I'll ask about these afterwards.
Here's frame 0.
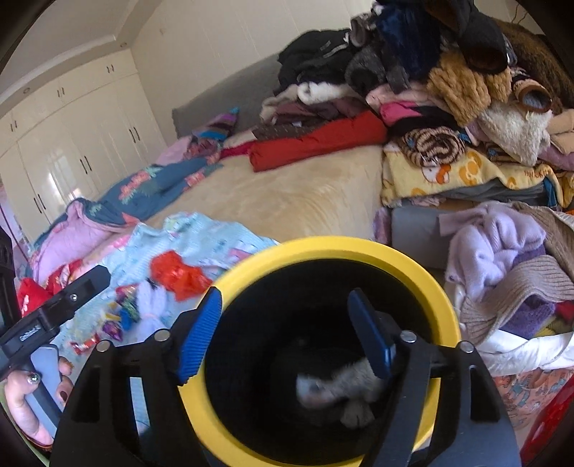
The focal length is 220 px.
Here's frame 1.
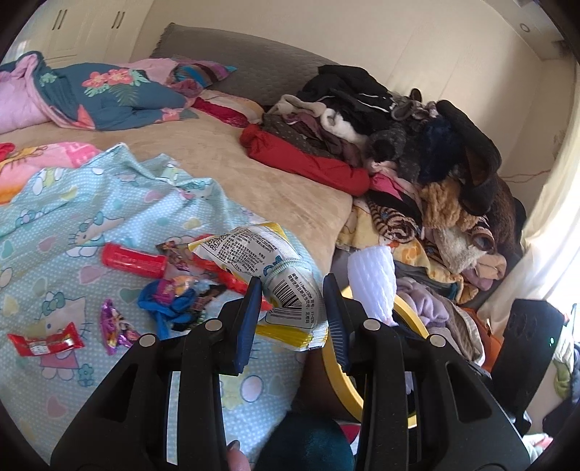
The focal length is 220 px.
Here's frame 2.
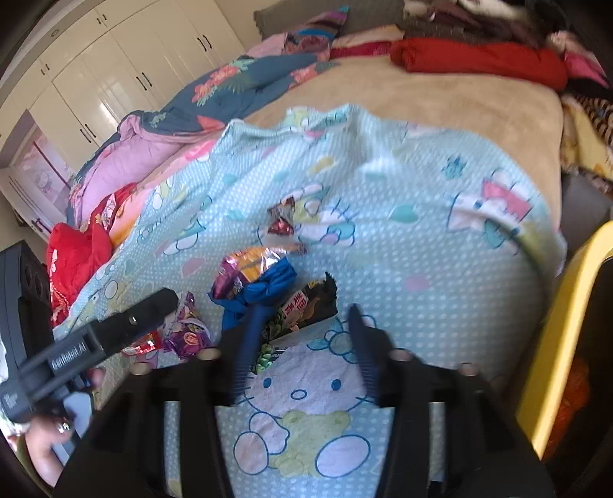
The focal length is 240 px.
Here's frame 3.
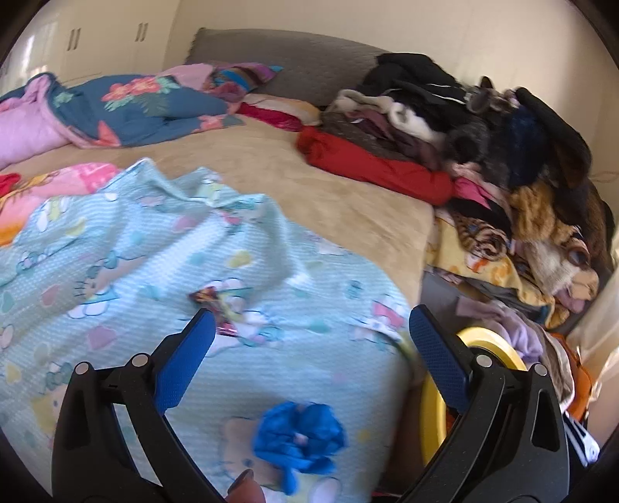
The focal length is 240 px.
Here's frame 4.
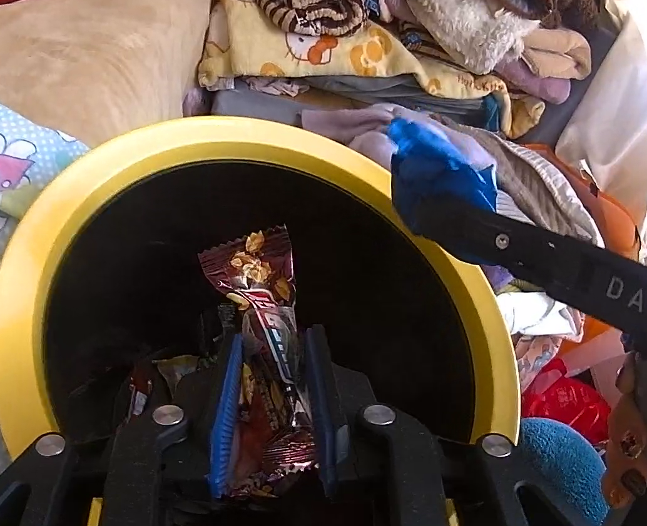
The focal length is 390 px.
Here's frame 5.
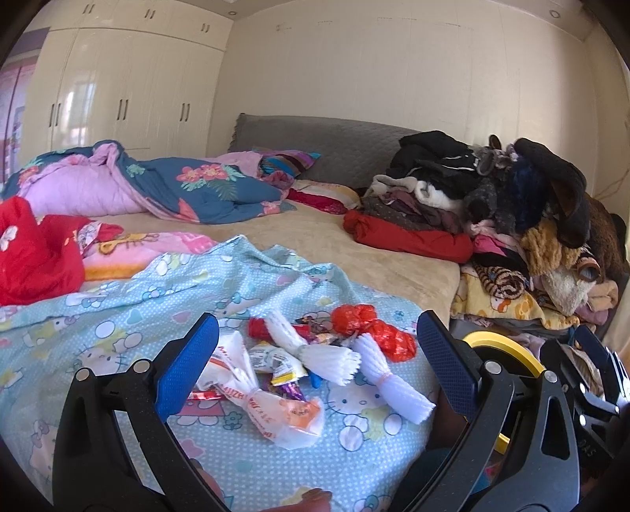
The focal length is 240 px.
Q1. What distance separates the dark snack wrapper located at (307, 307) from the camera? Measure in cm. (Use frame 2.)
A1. Approximately 13.3 cm.

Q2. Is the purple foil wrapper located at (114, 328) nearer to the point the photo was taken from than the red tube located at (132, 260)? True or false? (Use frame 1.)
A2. True.

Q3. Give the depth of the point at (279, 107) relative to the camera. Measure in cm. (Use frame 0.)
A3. Approximately 79.7 cm.

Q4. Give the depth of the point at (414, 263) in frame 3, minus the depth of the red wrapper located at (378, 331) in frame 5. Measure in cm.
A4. 8.2 cm.

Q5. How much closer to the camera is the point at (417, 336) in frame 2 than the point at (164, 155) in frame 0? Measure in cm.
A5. 120.7 cm.

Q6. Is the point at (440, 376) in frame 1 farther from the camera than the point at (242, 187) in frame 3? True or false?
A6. False.

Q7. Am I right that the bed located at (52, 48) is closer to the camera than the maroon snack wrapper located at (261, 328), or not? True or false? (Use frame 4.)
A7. False.

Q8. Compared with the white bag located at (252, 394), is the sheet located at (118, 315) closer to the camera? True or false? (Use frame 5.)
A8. False.

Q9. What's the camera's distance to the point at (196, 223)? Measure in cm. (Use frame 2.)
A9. Approximately 26.4 cm.

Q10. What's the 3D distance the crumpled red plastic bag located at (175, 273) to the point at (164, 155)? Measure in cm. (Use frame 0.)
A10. Approximately 137.4 cm.

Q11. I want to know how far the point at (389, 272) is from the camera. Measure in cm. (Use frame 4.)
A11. Approximately 27.6 cm.

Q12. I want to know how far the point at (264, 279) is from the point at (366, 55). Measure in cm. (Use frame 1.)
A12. Approximately 177.2 cm.

